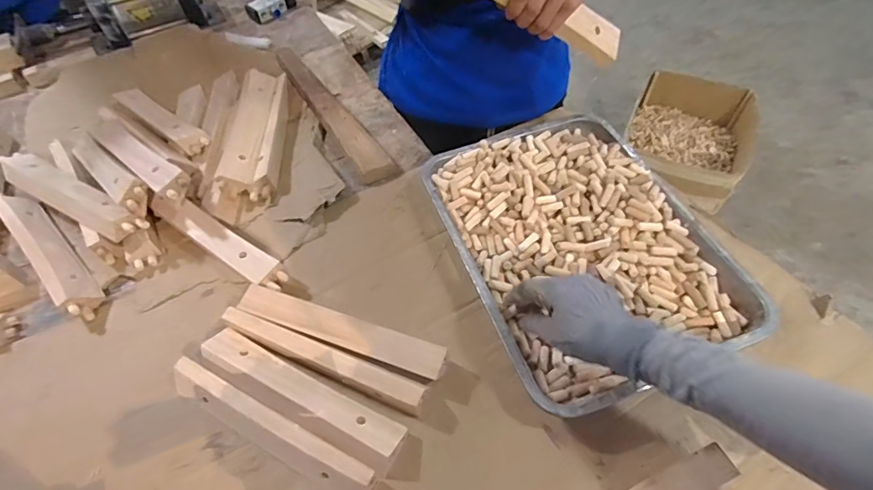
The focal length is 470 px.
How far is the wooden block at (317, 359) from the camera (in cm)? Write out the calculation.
Opposite edges: (223, 313), (421, 402)
Actual size ≈ 24.0 cm
Size in pixels = √((421 - 223)² + (402 - 313)²) = 217 px
Depth = focal length · actual size / size in pixels = 470 · 24.0 / 217 = 52.0 cm
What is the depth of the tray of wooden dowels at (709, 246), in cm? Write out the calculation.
Opposite edges: (519, 125), (650, 387)
Actual size ≈ 36.4 cm
Size in pixels = √((650 - 519)² + (387 - 125)²) = 293 px
Depth = focal length · actual size / size in pixels = 470 · 36.4 / 293 = 58.4 cm
